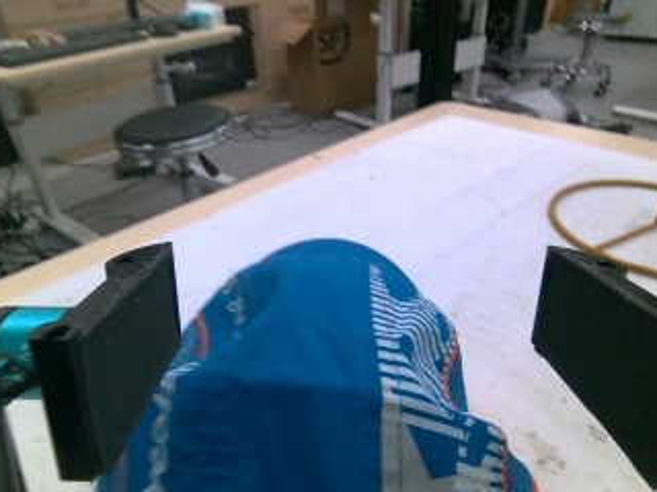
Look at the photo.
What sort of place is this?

A cluttered lab or workshop

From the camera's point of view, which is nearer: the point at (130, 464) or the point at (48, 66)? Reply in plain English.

The point at (130, 464), by the look of it.

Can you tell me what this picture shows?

A blue patterned fabric item, which looks like a hat, sits on a white-topped table between two black gripper fingers, with a stool, a desk and a cardboard box in the background.

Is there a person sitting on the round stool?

No, it's empty.

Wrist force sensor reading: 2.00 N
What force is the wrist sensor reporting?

The wrist sensor is reporting a force of 2.00 N.

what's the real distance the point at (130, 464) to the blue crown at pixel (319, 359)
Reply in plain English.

About 5.7 cm.

